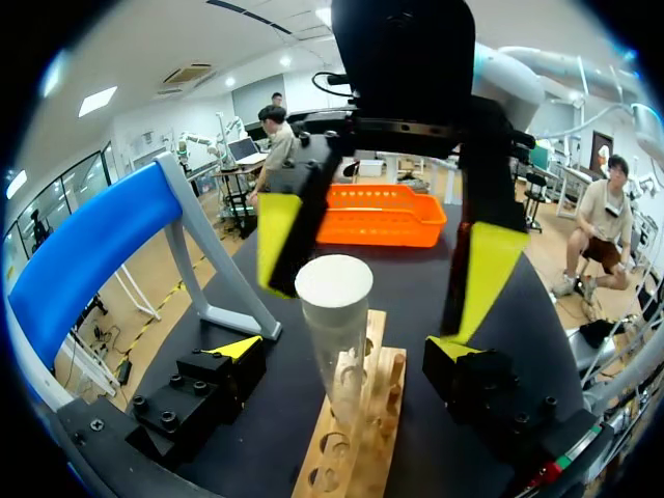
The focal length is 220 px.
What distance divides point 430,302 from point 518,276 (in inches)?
8.60

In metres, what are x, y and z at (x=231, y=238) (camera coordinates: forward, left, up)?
(2.208, 1.217, 0.236)

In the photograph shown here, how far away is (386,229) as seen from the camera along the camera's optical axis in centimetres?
42.3

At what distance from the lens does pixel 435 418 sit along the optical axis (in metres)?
0.18

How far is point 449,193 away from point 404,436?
6.035ft

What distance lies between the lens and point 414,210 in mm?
518

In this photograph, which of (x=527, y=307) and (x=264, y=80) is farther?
(x=264, y=80)

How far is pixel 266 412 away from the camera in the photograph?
0.20 metres

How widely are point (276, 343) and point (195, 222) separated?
0.637ft

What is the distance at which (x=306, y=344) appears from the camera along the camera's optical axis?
0.929ft

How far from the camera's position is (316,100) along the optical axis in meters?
4.13

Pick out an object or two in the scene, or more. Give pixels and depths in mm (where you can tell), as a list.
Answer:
- wooden rack (389,398): 197 mm
- white-topped test tube (334,354)
- white ceiling (209,43)

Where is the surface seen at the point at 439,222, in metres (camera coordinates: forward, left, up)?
(0.389, -0.186, 0.071)

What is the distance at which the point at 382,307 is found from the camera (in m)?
0.33

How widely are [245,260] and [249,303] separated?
0.23 m

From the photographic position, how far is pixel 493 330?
0.853 ft

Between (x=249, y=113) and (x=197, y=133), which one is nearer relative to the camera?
(x=197, y=133)
